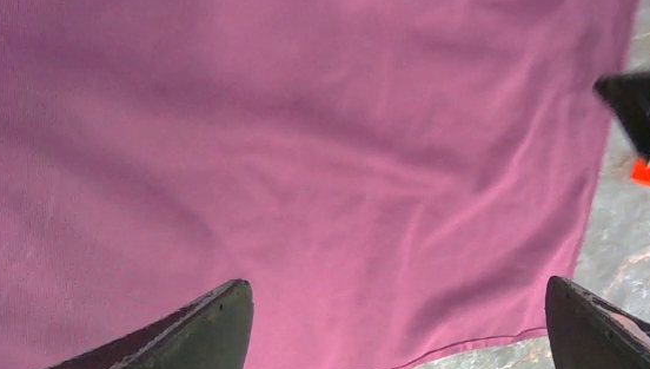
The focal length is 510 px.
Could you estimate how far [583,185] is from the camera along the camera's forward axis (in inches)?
16.33

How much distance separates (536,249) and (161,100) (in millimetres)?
304

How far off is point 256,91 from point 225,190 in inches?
1.93

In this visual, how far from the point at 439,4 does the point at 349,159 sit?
107 millimetres

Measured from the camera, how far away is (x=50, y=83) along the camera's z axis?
8.27 inches

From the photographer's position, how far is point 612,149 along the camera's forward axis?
429 mm

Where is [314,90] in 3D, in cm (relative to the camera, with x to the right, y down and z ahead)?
(-0.4, -4.7, 26.7)

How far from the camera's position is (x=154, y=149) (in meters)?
0.233

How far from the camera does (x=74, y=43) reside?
8.35 inches

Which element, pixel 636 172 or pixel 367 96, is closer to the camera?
pixel 367 96

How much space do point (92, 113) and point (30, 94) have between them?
0.81 inches

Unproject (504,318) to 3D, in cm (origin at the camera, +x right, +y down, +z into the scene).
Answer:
(14.5, 10.9, 39.0)

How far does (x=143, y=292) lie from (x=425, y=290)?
17.8 centimetres

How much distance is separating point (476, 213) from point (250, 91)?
18.3 centimetres

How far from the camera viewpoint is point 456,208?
0.337m

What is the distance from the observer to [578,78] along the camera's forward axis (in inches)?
15.01

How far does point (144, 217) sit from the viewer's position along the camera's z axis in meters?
0.236

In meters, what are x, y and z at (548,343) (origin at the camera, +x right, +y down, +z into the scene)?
(0.204, 0.145, 0.432)

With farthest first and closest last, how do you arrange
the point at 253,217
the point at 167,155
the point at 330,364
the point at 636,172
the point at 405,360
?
the point at 636,172
the point at 405,360
the point at 330,364
the point at 253,217
the point at 167,155

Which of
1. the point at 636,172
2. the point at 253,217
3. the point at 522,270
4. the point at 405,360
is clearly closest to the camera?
the point at 253,217

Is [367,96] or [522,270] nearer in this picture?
[367,96]

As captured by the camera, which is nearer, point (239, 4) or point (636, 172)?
point (239, 4)

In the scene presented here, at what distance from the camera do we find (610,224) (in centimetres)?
45.3
